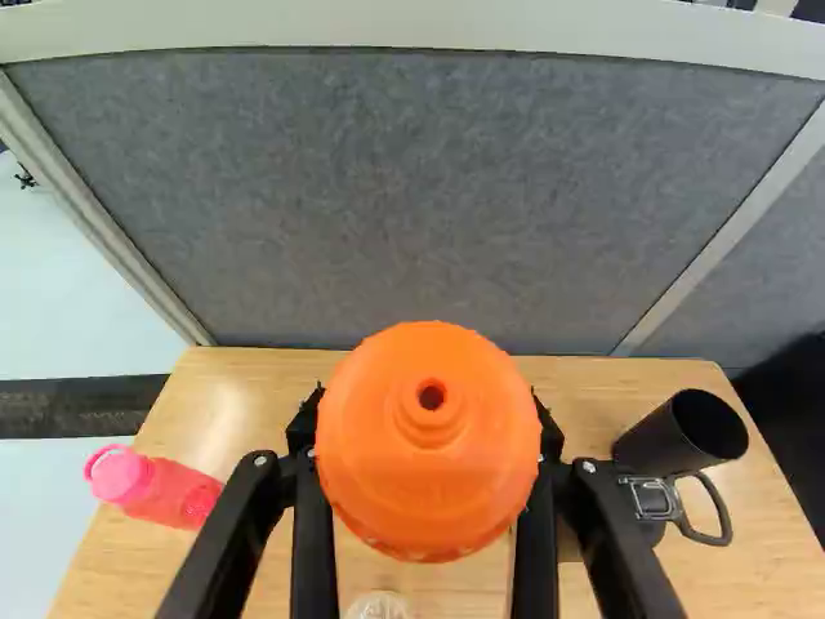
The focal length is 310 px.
Question: Verify: width of the black cup > 3 in?
1: Yes
2: No
Answer: 1

Question: Determine the distance from the black cup seen at (700,422) to the pink bottle seen at (159,490).
1: 69 in
2: 110 in
3: 27 in
4: 43 in
Answer: 3

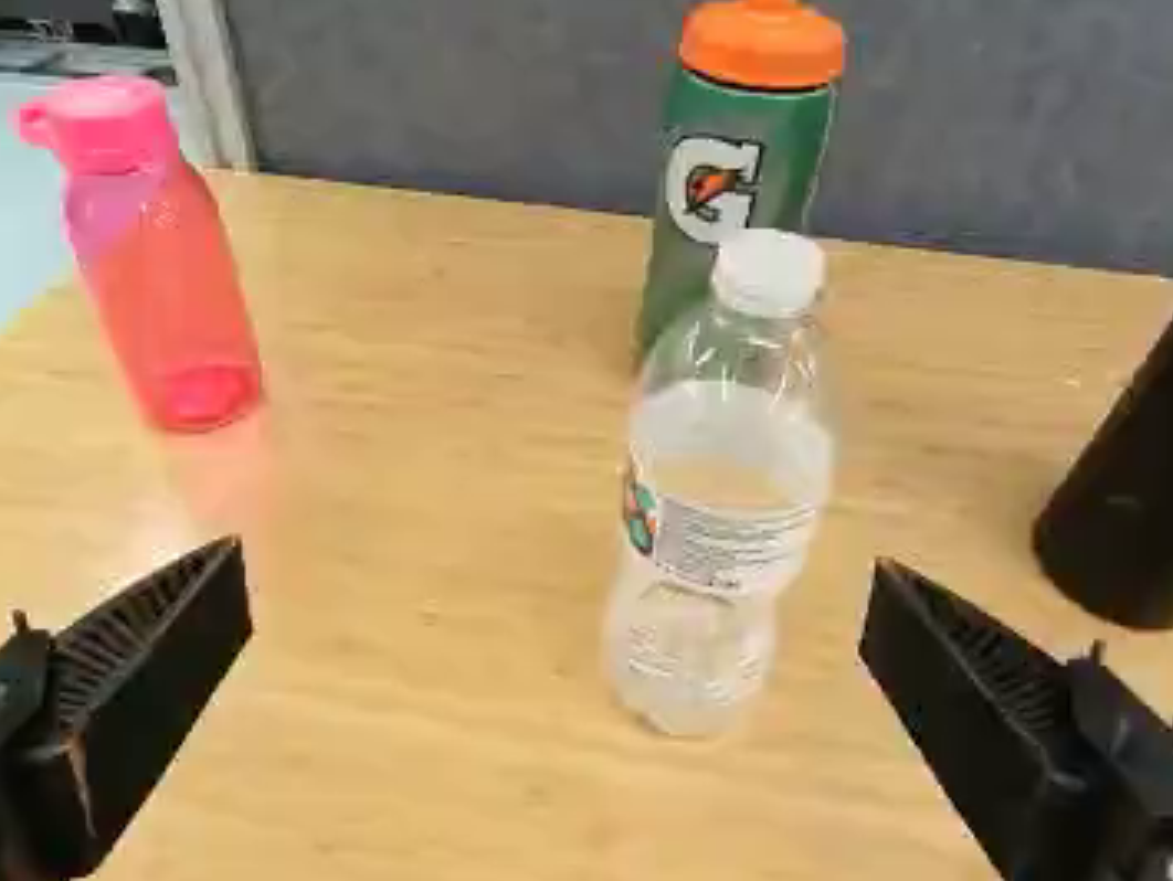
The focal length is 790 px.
Question: Verify: width of the pink bottle seen at (144,226) > 5.3 in?
1: No
2: Yes
Answer: 1

Question: Determine the distance from the pink bottle seen at (144,226) to the orange lid seen at (770,44).
1: 21 in
2: 11 in
Answer: 2

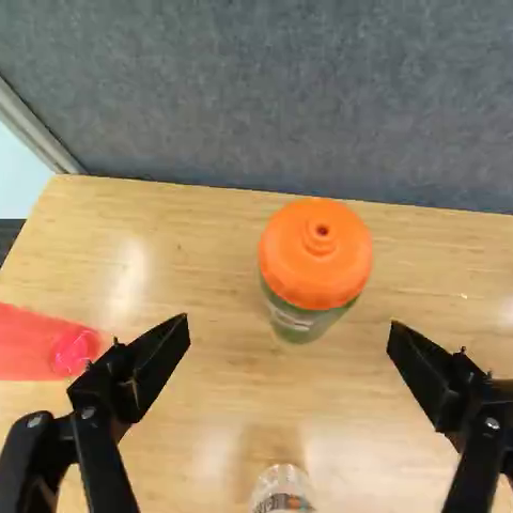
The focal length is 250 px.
Question: Verify: width of the orange lid > 5 in?
1: No
2: Yes
Answer: 1

